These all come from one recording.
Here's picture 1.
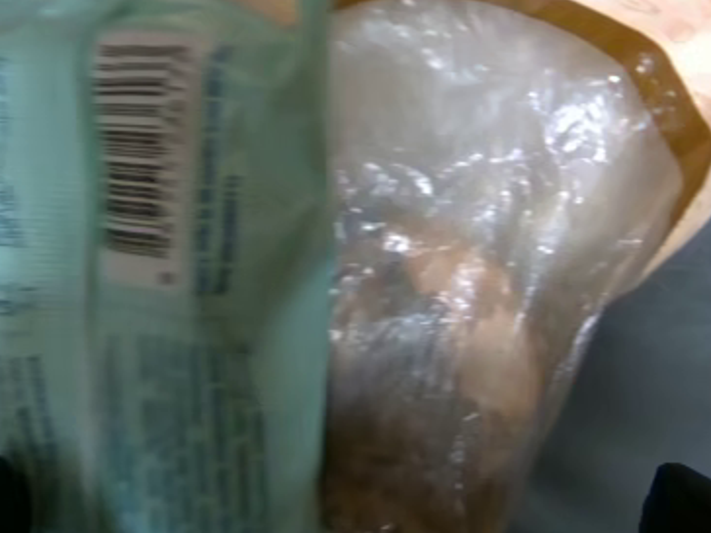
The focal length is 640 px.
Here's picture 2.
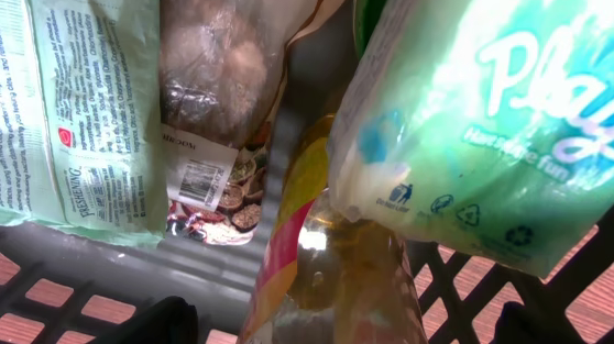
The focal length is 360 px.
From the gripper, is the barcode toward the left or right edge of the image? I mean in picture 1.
left
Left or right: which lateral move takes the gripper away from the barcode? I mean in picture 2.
right
